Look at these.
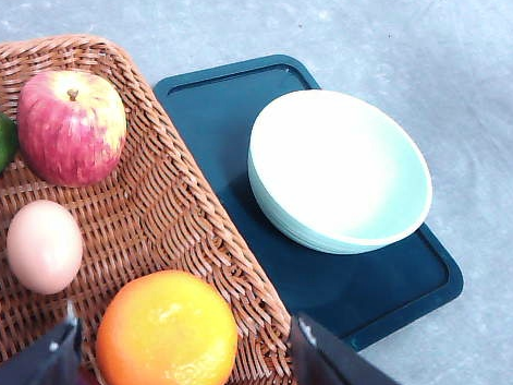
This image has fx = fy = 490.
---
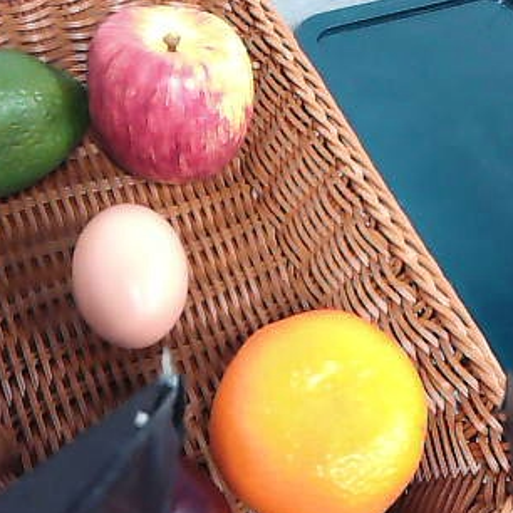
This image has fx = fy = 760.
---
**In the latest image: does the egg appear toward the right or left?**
left

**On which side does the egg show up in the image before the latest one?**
left

